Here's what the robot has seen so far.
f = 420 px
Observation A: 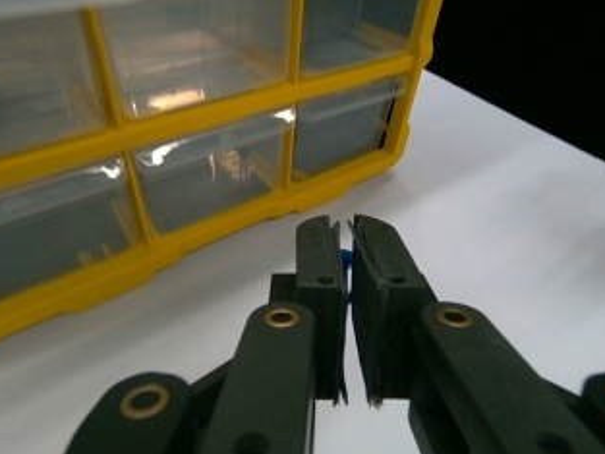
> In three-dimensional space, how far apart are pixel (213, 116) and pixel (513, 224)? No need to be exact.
Approx. 29 cm.
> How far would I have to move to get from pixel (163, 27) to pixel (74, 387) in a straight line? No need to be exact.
Approx. 21 cm.
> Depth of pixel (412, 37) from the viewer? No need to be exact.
Approx. 33 cm.
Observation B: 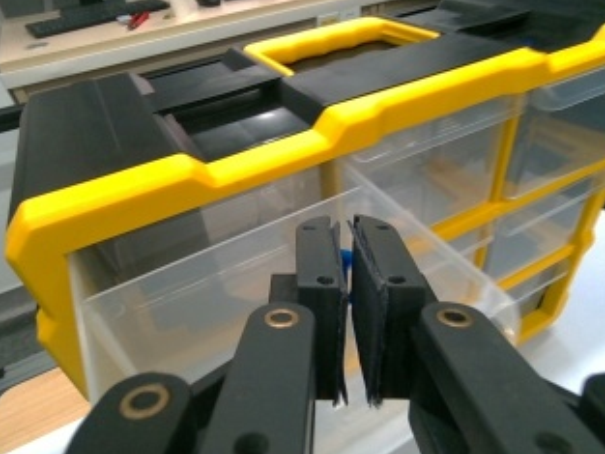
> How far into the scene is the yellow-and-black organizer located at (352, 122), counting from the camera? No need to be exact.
Approx. 18 cm.
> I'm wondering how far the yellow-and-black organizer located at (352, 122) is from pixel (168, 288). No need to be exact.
Approx. 10 cm.
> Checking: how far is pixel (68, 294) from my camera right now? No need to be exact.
Approx. 15 cm.
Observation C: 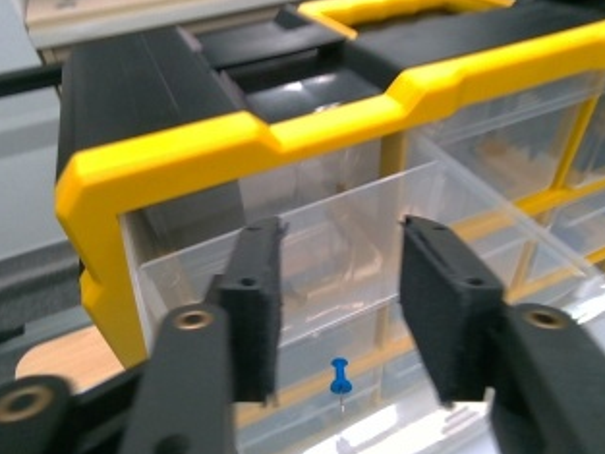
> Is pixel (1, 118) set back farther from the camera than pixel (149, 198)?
Yes.
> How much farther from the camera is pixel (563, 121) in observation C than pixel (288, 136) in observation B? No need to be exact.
4 cm.
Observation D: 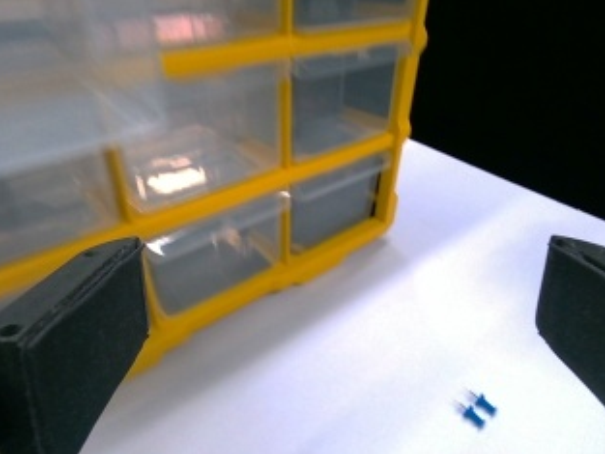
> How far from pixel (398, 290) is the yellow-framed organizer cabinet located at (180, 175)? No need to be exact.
Approx. 22 cm.
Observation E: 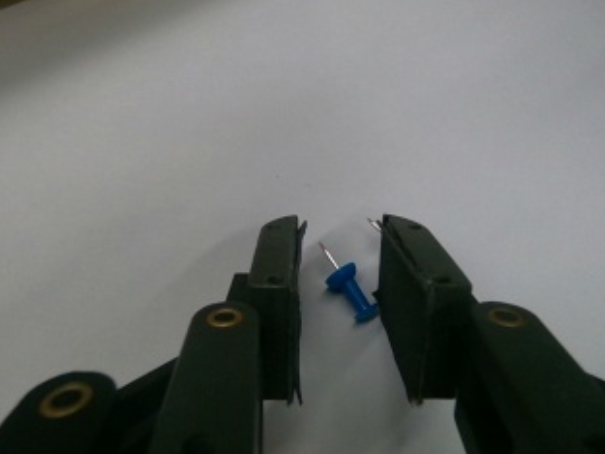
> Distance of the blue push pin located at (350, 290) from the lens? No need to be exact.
Approx. 11 cm.
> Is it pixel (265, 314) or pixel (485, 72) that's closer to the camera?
Pixel (265, 314).
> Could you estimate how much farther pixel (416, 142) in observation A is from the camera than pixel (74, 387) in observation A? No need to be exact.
Approx. 23 cm.
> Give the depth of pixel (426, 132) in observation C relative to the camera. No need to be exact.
Approx. 18 cm.
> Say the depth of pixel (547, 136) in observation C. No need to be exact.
Approx. 23 cm.
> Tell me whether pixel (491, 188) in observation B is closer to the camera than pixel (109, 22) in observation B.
Yes.
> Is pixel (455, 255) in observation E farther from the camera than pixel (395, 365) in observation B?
Yes.
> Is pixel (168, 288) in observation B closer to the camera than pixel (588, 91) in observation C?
Yes.
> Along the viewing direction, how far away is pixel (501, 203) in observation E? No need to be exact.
Approx. 12 cm.
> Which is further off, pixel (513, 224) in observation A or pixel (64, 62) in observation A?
Pixel (513, 224) in observation A.
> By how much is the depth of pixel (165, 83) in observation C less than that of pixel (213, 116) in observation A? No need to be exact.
8 cm.
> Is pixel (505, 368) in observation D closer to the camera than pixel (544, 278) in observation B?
Yes.
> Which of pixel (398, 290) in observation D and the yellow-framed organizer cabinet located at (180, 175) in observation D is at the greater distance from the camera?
Pixel (398, 290) in observation D.
